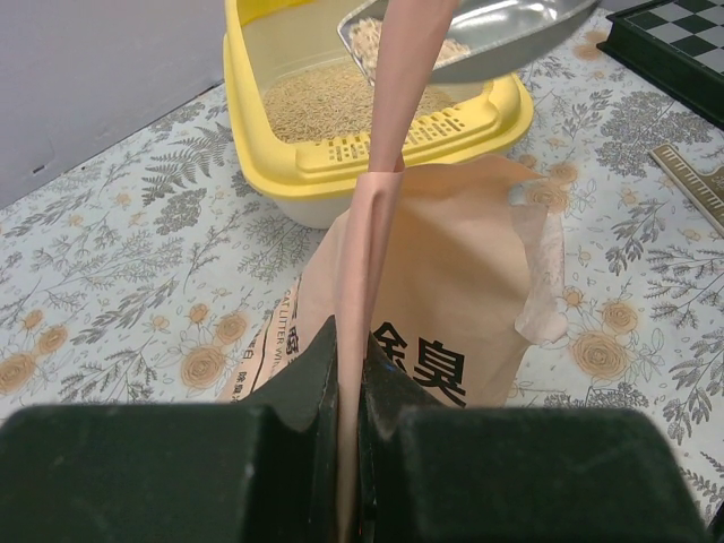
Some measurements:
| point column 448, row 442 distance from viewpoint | 0.037m |
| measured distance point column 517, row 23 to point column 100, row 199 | 0.492m |
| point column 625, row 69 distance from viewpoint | 0.551m |
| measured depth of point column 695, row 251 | 0.391m |
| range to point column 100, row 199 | 0.528m |
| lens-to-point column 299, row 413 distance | 0.073m |
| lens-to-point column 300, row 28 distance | 0.593m |
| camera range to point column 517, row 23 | 0.229m |
